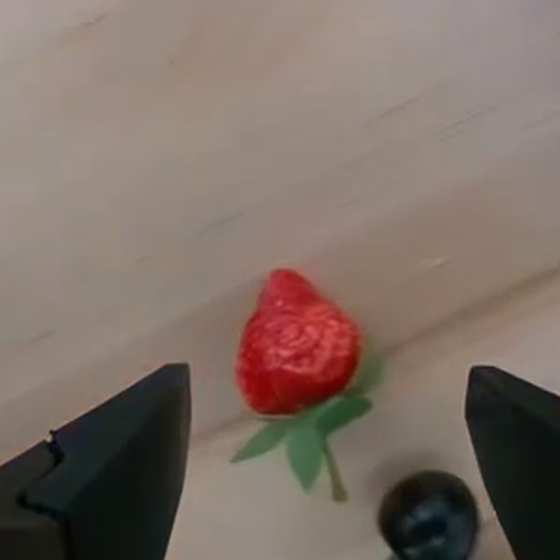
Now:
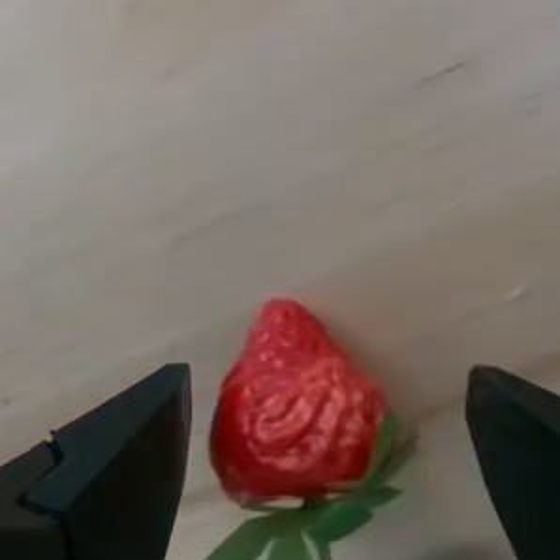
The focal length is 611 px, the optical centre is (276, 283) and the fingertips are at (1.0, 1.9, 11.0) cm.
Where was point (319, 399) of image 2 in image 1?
[321, 326]
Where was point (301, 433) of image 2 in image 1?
[311, 347]
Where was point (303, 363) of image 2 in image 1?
[307, 305]
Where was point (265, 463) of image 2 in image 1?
[286, 370]
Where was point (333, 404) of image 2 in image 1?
[331, 329]
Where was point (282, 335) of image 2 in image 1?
[289, 290]
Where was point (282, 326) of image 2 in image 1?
[288, 284]
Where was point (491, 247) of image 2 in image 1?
[422, 229]
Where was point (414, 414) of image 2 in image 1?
[380, 348]
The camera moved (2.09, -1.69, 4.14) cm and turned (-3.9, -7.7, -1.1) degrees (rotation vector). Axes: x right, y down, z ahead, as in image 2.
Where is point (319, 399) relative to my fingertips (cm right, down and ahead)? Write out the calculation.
Match in image 1: (321, 326)
Lens distortion: small
With the camera's turn undone = (321, 326) rotated by (3.9, 7.7, 1.1) degrees = (404, 286)
Shift in y = 286 − 399 = -113 px
Pixels from centre = 286 − 283 = 3 px
Depth = (focal length × move down − pixels from centre × move ahead) / shift = (611 × (-1.69) − 3 × 4.14) / (-113) = (-1032.59 − 12.42) / (-113) = -1045.01 / (-113) = 9.2 cm
Right of the camera = (x − centre x) × depth / focal length = (319 − 276) × 9.2 / 611 = 0.6 cm
Down from the camera = (y − centre y) × depth / focal length = (399 − 283) × 9.2 / 611 = 1.7 cm
Offset = (right, down, depth) − fingertips = (0.6, 1.7, 9.2) − (1.0, 1.9, 11.0) = (-0.4, -0.2, -1.8) cm
Would closing now pinch that exact spot? yes
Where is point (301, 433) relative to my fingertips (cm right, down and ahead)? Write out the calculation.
Match in image 1: (311, 347)
Lens distortion: small
With the camera's turn undone = (311, 347) rotated by (3.9, 7.7, 1.1) degrees = (393, 307)
Shift in y = 307 − 433 = -126 px
Pixels from centre = 307 − 283 = 24 px
Depth = (focal length × move down − pixels from centre × move ahead) / shift = (611 × (-1.69) − 24 × 4.14) / (-126) = (-1032.59 − 99.36) / (-126) = -1131.95 / (-126) = 9.0 cm
Right of the camera = (x − centre x) × depth / focal length = (301 − 276) × 9.0 / 611 = 0.4 cm
Down from the camera = (y − centre y) × depth / focal length = (433 − 283) × 9.0 / 611 = 2.2 cm
Offset = (right, down, depth) − fingertips = (0.4, 2.2, 9.0) − (1.0, 1.9, 11.0) = (-0.6, 0.3, -2.0) cm
Would closing now pinch that exact spot? yes
